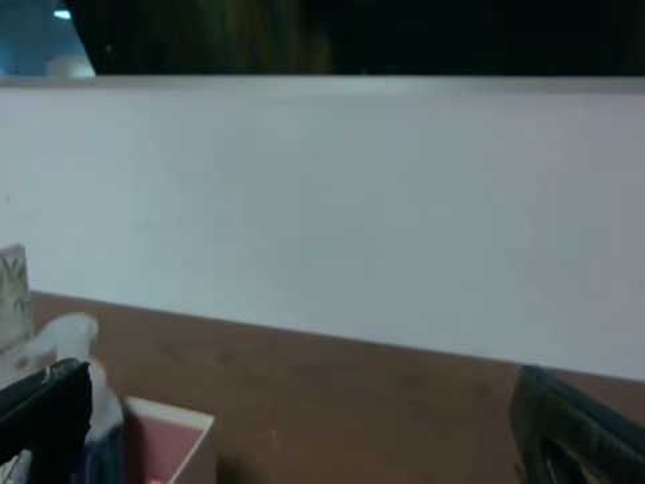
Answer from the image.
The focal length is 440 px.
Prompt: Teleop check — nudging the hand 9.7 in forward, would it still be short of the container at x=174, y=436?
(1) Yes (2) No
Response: 2

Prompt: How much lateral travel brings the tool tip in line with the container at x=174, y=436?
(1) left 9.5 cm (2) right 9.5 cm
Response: 1

